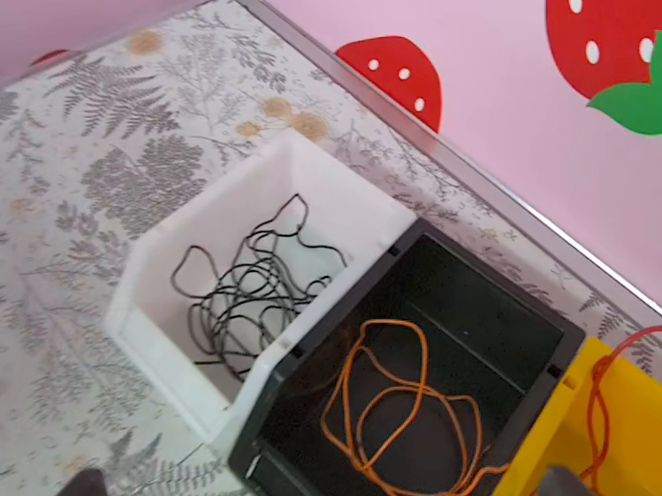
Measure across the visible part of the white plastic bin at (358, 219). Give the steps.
True size ≈ 18.5 cm
Edge pixels: (153, 383), (333, 157)
Size in pixels = √((333 - 153)² + (383 - 157)²) = 289 px
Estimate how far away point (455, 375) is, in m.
0.41
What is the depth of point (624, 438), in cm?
34.7
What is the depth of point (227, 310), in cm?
42.8
